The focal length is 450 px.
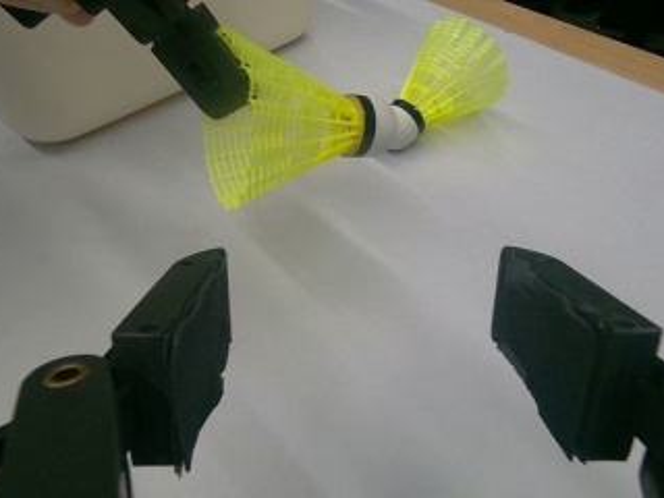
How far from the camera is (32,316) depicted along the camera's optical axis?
0.21 metres

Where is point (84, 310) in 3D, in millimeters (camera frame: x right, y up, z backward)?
(-116, -29, -208)

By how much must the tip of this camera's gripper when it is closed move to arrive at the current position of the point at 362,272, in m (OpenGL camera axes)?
(0.008, -0.005, -0.112)

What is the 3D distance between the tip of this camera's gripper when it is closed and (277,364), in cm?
9.6

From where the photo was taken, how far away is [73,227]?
24.1cm

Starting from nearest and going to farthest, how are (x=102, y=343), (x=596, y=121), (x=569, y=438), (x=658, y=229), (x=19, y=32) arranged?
(x=569, y=438) → (x=102, y=343) → (x=19, y=32) → (x=658, y=229) → (x=596, y=121)

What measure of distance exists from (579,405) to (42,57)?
0.28m

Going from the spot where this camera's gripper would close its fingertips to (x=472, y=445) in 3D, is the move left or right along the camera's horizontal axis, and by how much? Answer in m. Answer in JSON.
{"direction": "right", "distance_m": 0.047}

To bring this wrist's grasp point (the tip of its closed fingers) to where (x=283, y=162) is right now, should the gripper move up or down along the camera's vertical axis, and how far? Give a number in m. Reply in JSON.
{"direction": "up", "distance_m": 0.040}

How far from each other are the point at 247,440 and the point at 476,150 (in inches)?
8.51

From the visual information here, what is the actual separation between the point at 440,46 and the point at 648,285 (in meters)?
0.17

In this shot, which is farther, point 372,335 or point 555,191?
point 555,191

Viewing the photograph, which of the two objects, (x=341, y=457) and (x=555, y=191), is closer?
(x=341, y=457)

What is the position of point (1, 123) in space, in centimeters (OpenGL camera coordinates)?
(-22.3, 8.5, -29.9)

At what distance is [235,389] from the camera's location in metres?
0.19

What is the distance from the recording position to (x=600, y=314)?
7.2cm

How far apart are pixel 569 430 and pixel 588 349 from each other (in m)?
0.02

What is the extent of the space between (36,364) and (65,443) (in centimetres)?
17.2

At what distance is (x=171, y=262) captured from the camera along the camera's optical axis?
0.23 meters

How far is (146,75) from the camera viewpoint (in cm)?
28.4

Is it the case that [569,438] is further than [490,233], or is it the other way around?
[490,233]

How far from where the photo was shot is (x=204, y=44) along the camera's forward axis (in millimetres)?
164

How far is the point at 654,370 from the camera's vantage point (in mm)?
69

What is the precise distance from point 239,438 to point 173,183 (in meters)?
0.15

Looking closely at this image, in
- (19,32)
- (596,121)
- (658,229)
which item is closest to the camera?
(19,32)

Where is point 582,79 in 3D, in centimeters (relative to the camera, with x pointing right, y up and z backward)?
(18.8, 12.8, -34.1)

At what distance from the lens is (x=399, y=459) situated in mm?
169
